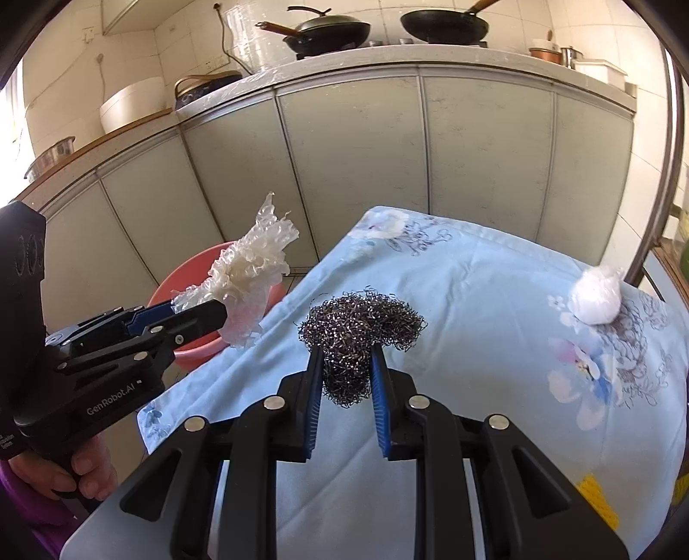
### Judging from the image, how far is the spot at pixel (455, 301) from the spot at pixel (218, 242) (centimetres)? Number only.
95

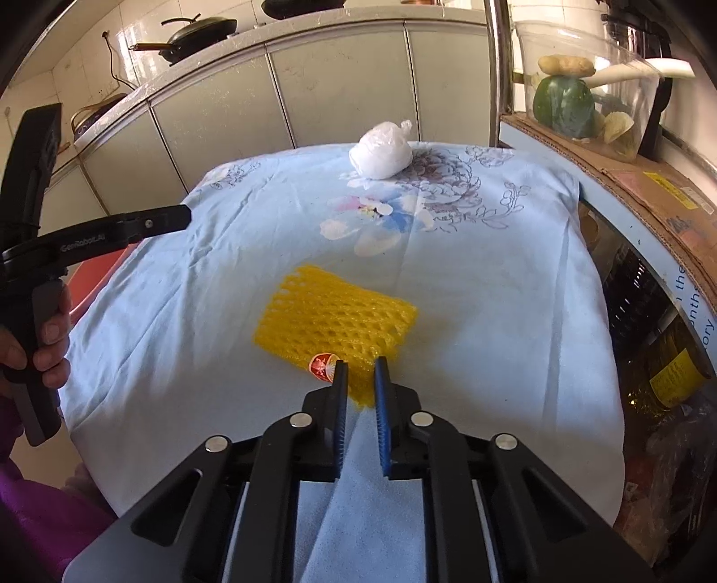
### Judging from the image, how far is the spot at pixel (519, 320) from the spot at pixel (457, 72) (centimetres)? Number only.
88

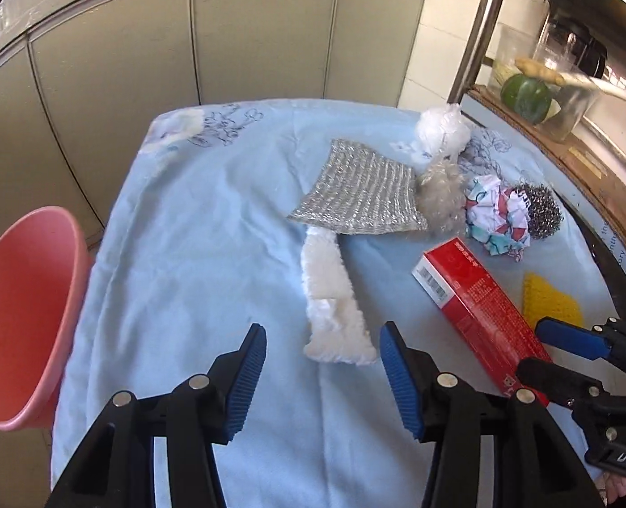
### Judging from the image, how far is the spot at pixel (294, 173) from the spot at pixel (413, 489) (centimetres)? Number only.
25

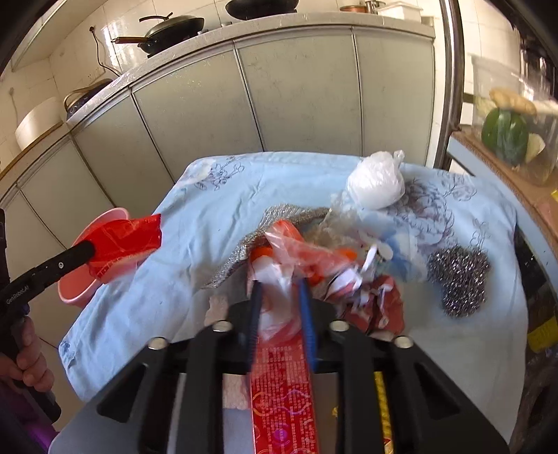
### Judging from the image, how far is the spot at pixel (194, 179) from the spot at pixel (183, 149) (centimetres)? Number only.
49

